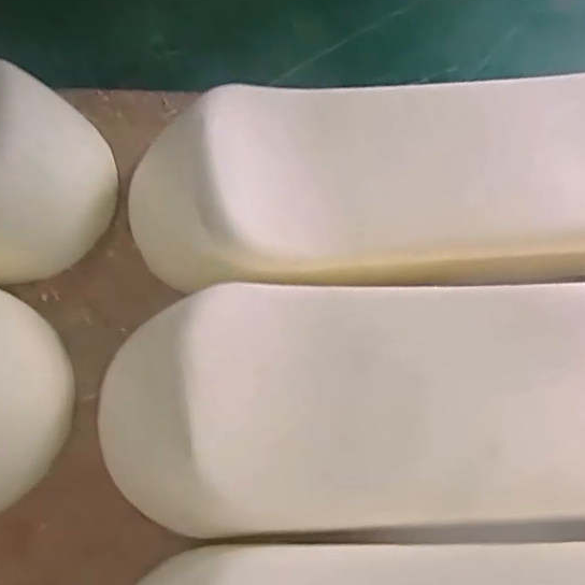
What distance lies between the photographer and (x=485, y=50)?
0.897 meters

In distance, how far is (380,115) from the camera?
1.643ft

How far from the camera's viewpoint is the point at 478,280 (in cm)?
46.8

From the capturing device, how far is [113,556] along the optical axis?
0.407 meters

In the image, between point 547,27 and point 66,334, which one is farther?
point 547,27

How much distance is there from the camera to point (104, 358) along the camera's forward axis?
0.456m

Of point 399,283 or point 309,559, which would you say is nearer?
point 309,559

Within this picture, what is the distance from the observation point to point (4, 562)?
1.296ft

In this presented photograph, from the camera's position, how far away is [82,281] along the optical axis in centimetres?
46.9

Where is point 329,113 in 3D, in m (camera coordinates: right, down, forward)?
(0.029, -0.139, 0.494)

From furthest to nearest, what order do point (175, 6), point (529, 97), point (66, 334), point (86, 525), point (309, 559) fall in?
point (175, 6), point (529, 97), point (66, 334), point (86, 525), point (309, 559)

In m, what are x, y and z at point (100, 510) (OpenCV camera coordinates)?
(-0.126, 0.143, 0.415)

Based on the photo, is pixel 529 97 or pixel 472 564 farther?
pixel 529 97

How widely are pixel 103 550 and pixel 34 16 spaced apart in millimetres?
795

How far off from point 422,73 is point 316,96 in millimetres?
453

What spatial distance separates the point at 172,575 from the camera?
372 millimetres

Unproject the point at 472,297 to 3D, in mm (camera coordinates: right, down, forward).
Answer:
(122, 3, 431)

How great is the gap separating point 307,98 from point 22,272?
24.8 centimetres

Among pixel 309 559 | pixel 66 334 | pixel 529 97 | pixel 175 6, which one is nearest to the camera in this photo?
pixel 309 559

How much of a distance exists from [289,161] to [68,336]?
20.5 centimetres

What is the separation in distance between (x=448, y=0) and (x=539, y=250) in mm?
615

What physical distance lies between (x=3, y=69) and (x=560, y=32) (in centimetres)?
77.3

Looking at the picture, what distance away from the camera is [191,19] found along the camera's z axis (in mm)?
872
